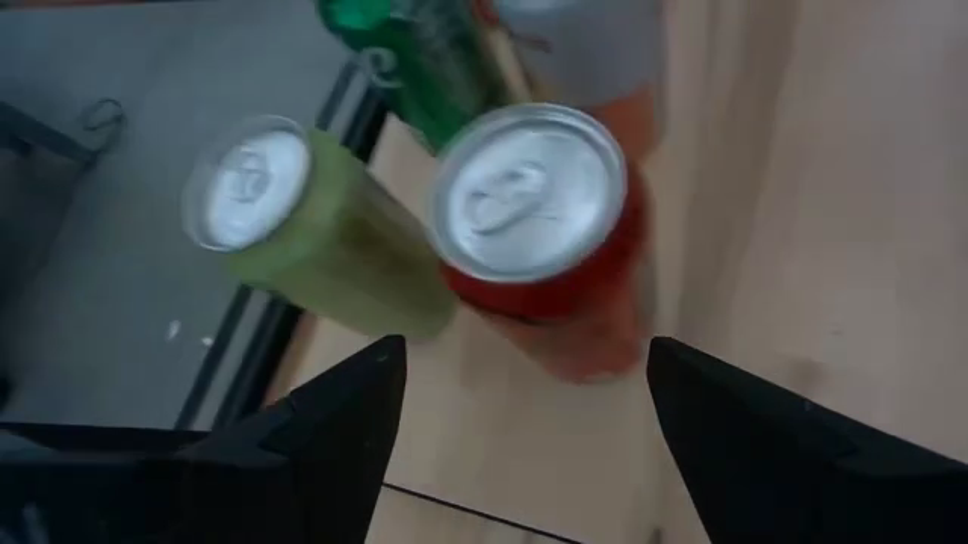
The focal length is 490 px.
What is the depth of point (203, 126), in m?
1.89
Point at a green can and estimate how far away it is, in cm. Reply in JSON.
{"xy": [288, 209], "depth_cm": 16.2}
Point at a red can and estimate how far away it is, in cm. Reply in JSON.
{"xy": [539, 224], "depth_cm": 12.7}
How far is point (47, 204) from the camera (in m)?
2.07
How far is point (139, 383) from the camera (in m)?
1.51
